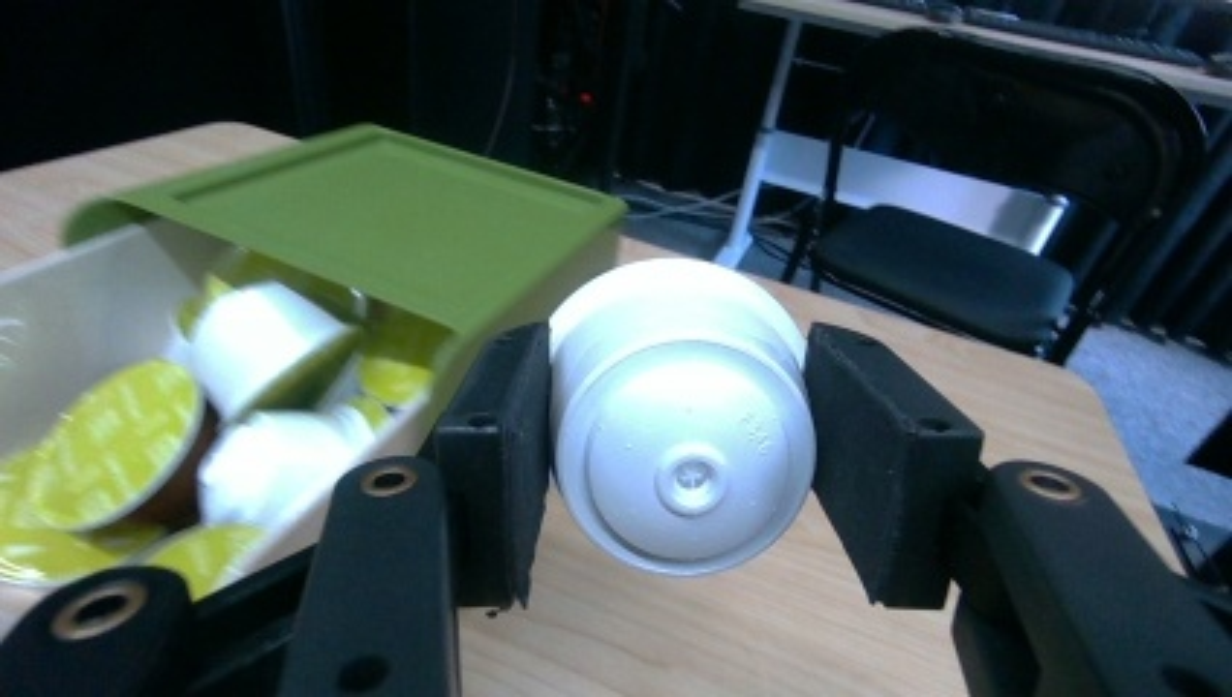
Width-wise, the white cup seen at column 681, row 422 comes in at 3.5 centimetres.
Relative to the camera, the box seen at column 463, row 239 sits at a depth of 22.2 centimetres.
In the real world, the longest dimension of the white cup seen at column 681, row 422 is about 5.1 centimetres.
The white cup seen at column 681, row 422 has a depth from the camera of 8.4 centimetres.
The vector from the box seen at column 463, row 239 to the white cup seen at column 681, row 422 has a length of 15.9 centimetres.
